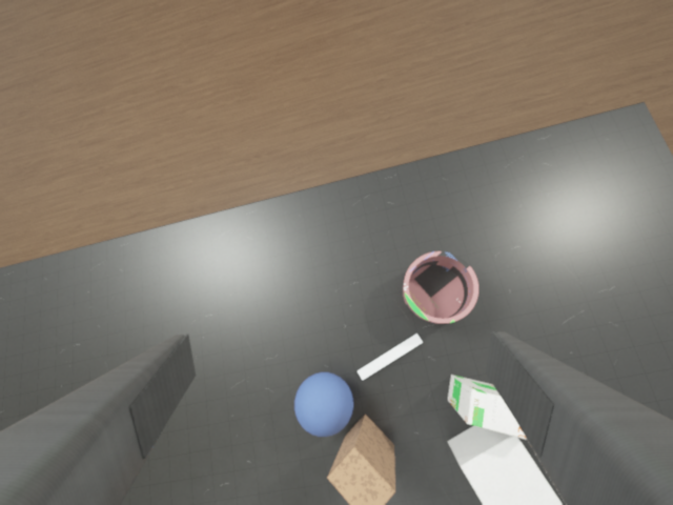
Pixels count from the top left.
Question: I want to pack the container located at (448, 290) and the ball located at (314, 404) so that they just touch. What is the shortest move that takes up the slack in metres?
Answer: 0.10 m

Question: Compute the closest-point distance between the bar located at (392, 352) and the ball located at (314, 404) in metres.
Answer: 0.02 m

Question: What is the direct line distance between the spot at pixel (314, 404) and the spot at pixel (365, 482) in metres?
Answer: 0.08 m

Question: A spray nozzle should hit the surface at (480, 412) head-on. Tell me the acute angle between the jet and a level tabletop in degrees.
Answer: 90 degrees

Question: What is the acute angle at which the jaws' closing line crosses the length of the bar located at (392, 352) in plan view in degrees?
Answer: 31 degrees

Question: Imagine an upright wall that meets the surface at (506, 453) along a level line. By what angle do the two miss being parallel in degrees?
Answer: 90 degrees

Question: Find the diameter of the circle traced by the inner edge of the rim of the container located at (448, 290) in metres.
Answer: 0.06 m

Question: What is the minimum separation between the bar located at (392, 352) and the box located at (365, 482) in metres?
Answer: 0.03 m

